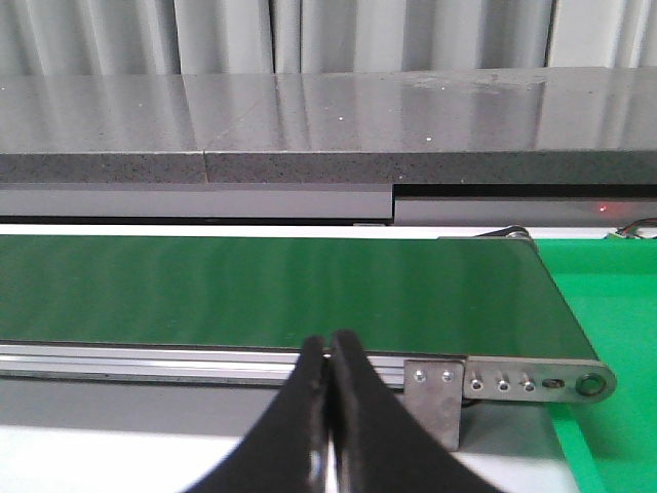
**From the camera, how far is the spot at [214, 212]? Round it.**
It's 63 cm away.

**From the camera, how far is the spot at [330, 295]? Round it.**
It's 35 cm away.

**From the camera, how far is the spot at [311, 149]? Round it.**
It's 58 cm away.

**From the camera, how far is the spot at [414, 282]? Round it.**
It's 36 cm away.

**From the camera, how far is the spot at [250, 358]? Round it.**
It's 30 cm away.

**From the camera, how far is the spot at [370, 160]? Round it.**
It's 57 cm away.

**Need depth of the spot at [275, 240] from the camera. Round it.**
Somewhere near 43 cm.

